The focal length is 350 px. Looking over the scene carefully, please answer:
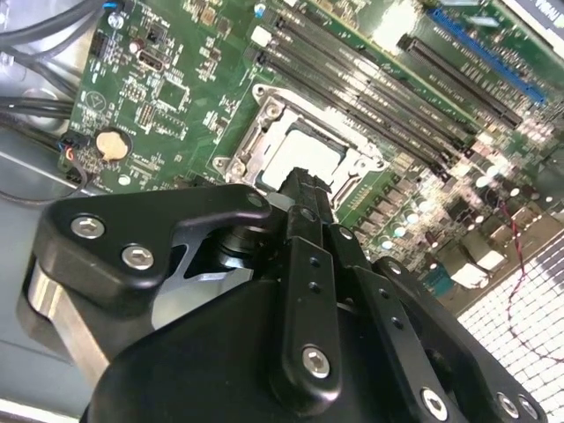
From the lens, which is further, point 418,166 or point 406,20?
point 418,166

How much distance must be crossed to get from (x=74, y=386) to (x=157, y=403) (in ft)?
0.41

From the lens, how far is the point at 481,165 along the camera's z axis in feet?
0.78

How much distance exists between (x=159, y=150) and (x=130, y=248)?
0.18 meters

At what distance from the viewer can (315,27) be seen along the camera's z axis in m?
0.19

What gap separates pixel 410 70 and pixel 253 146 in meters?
0.10

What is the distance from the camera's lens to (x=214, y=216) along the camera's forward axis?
3.69 inches

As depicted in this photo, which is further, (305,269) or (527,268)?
(527,268)

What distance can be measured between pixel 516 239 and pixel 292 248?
0.681 feet

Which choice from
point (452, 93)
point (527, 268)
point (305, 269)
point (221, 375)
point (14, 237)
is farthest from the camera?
point (527, 268)

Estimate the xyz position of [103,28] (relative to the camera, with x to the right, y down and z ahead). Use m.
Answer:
(-0.100, -0.102, 0.195)

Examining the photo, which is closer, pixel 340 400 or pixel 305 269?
pixel 340 400

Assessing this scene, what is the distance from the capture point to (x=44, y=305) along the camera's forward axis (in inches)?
2.81

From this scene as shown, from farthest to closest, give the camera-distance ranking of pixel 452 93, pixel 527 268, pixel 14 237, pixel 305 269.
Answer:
pixel 527 268 → pixel 452 93 → pixel 14 237 → pixel 305 269

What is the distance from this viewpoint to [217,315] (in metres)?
0.07

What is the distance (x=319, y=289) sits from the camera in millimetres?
82

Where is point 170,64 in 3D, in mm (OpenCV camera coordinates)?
(-65, -86, 205)

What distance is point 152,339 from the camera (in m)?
0.06

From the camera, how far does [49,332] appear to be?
7.5cm

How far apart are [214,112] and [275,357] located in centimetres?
18.5

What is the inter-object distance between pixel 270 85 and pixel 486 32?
0.373 ft

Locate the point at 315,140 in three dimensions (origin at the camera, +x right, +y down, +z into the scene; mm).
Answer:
(22, -44, 221)

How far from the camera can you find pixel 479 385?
0.261ft
